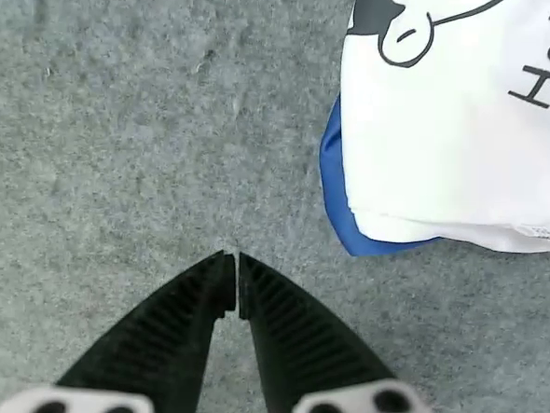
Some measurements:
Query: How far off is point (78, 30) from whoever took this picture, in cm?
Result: Approximately 22.0 centimeters.
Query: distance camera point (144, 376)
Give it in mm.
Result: Around 84 millimeters.
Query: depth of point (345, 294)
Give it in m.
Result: Somewhere near 0.266 meters.
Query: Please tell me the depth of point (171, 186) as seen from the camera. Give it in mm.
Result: Looks like 242 millimeters.
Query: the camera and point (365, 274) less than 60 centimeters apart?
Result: yes
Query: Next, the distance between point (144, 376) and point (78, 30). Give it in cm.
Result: The distance is about 20.0 centimeters.
